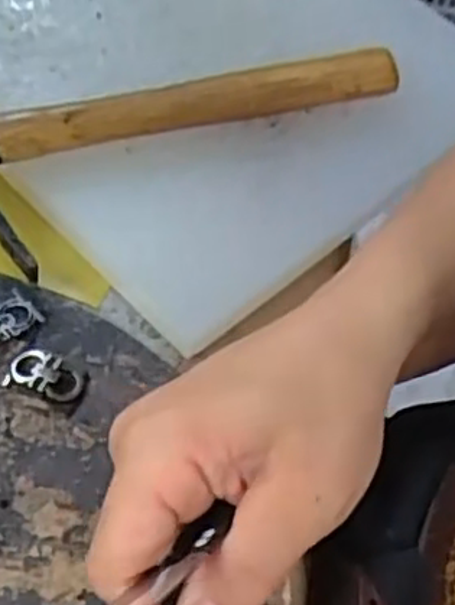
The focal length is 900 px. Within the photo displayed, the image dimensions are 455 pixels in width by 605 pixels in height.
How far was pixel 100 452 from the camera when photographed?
354 millimetres

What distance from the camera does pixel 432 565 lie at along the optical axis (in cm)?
35.7

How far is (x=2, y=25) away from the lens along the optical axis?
1.599ft

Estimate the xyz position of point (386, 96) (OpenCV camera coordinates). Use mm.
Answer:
(82, -106, 474)

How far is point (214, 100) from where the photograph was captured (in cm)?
44.9

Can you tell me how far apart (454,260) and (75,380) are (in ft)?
0.517

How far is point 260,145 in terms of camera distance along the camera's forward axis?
463 millimetres

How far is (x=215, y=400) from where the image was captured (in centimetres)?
25.4

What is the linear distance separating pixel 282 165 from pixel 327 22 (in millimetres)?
121

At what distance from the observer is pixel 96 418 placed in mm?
364

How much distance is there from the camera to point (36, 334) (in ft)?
1.261

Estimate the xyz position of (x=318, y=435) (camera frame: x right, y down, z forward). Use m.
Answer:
(0.025, 0.037, 0.249)

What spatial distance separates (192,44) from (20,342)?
0.216 meters

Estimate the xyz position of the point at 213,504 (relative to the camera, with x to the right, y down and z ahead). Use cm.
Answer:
(-0.4, 5.8, 25.7)

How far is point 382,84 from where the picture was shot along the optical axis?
1.540 feet

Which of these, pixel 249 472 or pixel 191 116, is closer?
pixel 249 472

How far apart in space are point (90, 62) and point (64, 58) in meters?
0.014

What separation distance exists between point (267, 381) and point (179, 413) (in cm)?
2.7

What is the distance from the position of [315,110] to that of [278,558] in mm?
279
